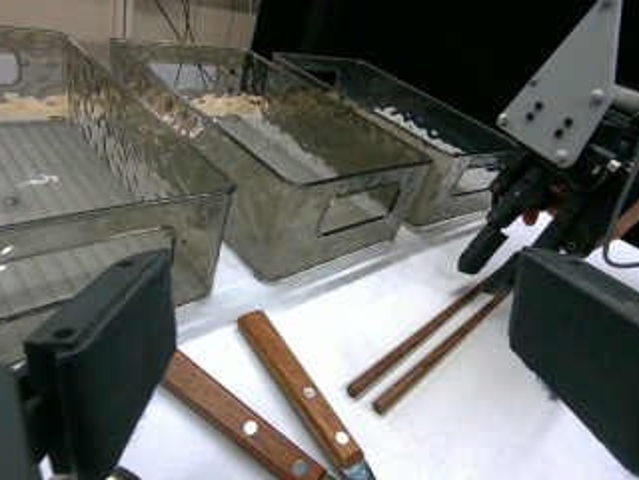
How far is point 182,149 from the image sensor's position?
253mm

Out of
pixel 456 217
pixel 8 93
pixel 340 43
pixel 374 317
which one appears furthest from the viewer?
pixel 340 43

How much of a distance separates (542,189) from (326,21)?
1.149m

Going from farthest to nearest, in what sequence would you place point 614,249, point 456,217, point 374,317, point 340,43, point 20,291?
point 340,43
point 614,249
point 456,217
point 374,317
point 20,291

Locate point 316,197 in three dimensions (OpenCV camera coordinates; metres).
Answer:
(-0.002, -0.026, 0.260)

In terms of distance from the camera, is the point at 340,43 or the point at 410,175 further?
the point at 340,43

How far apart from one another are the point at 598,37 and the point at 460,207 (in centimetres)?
21.3

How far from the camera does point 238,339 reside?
0.797 feet

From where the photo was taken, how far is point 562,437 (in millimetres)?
251

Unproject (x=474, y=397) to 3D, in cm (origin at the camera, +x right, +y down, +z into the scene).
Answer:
(9.1, 9.3, 25.7)

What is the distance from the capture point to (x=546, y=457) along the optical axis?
237mm

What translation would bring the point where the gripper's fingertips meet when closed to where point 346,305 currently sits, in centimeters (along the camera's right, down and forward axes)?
(1.1, 3.6, 17.9)

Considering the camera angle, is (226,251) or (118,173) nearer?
(226,251)

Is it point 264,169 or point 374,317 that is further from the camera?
point 374,317

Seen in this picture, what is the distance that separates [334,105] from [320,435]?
0.303m

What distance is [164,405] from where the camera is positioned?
0.198m

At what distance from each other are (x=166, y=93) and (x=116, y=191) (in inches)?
3.22

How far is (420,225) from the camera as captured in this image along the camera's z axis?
1.328 feet

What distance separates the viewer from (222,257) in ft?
0.973

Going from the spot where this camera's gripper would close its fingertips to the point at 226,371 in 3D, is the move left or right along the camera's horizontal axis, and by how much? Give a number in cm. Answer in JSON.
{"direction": "left", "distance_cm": 5.5}

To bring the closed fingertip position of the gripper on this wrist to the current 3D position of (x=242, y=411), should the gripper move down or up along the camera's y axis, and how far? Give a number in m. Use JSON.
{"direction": "down", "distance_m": 0.070}

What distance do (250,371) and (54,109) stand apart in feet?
1.025

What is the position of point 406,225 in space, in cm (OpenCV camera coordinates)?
(8.1, -1.4, 40.9)

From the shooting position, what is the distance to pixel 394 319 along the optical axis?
0.968 ft

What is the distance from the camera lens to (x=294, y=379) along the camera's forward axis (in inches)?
8.58

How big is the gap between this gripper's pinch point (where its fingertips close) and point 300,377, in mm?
124

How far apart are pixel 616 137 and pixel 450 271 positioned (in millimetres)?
155
